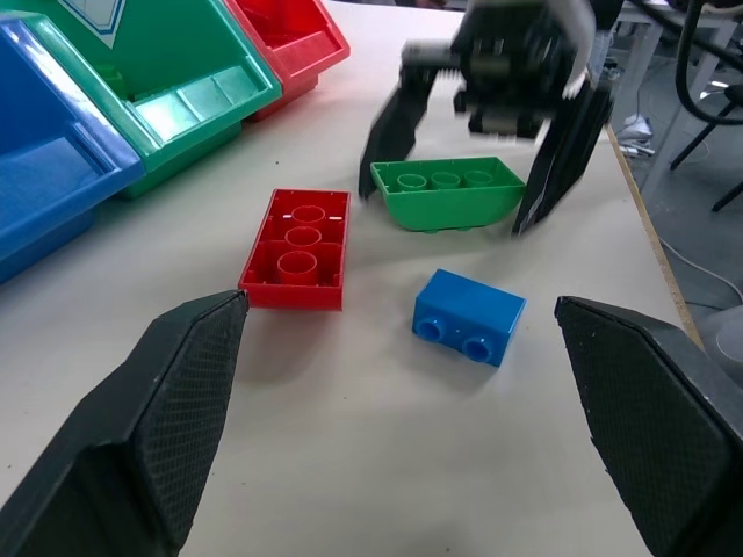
**Question:** I need the width of the blue block at (468, 316). Tell me briefly.
**Answer:** Width-wise, the blue block at (468, 316) comes in at 3.1 cm.

**Question:** What depth would a depth sensor at the camera report for the blue studded plastic brick at (65, 161)? Use a full sentence.
**Answer:** In this image, the depth of the blue studded plastic brick at (65, 161) is roughly 16.4 cm.

**Question:** Give me the direct distance from the blue studded plastic brick at (65, 161) to the red block at (293, 272). Use a full sentence.
**Answer:** A straight line from the blue studded plastic brick at (65, 161) to the red block at (293, 272) would be 9.4 cm long.

